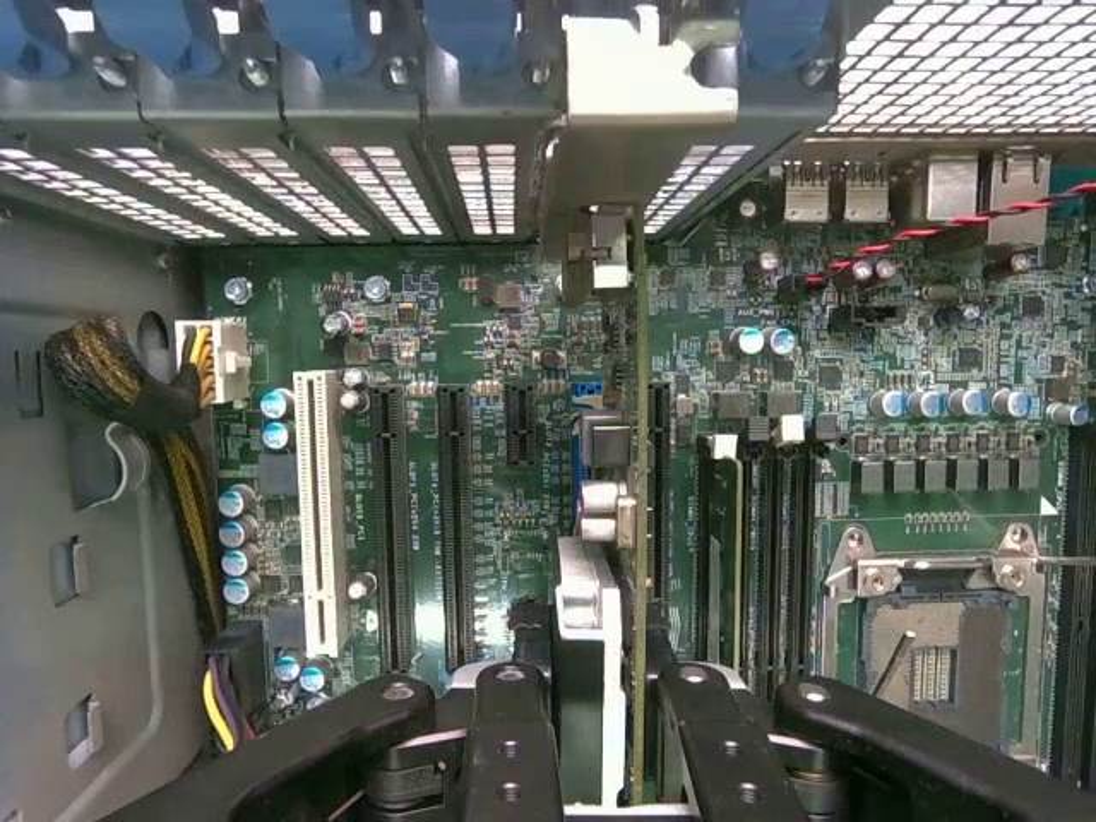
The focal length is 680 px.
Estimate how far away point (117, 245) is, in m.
0.170
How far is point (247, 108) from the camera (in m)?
0.097
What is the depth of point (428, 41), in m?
0.095
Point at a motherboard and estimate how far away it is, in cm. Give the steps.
Location: (853, 444)
Edge pixels: (214, 431), (1066, 483)
Size in the image = sqrt((1066 - 214)**2 + (483 - 431)**2) = 854 px
Physical size ~ 27.6 cm
Depth = focal length * physical size / size in the image = 680 * 27.6 / 854 = 22.0 cm
